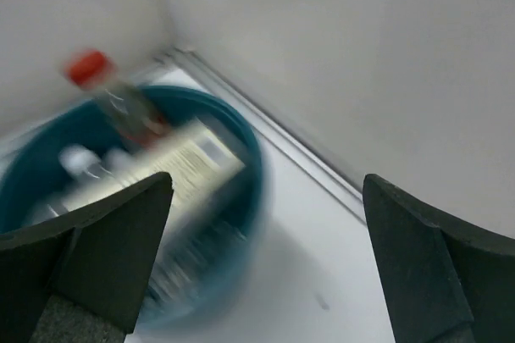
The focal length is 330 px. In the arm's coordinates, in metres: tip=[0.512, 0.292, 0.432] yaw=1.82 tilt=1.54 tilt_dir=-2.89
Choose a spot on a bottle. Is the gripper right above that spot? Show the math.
Bottle: pixel (132, 113)
Where the gripper would land: (257, 327)
Offset right in the image ≈ -0.137 m
Offset up in the image ≈ 0.149 m
Image right, in the arm's axes = (cos(yaw), sin(yaw)) = (cos(1.82), sin(1.82)) = (-0.247, 0.969)
Image up, in the arm's axes = (-sin(yaw), cos(yaw)) = (-0.969, -0.247)
Move = offset right * image right + offset up * image up = -0.137 * (-0.247, 0.969) + 0.149 * (-0.969, -0.247) = (-0.111, -0.170) m
Target = tip + move = (0.512, 0.292) + (-0.111, -0.170) = (0.401, 0.122) m
Length of the move = sqrt((-0.111)^2 + (-0.170)^2) = 0.203 m
Lined up (within 0.02 m)? 0.203 >= 0.02, so no
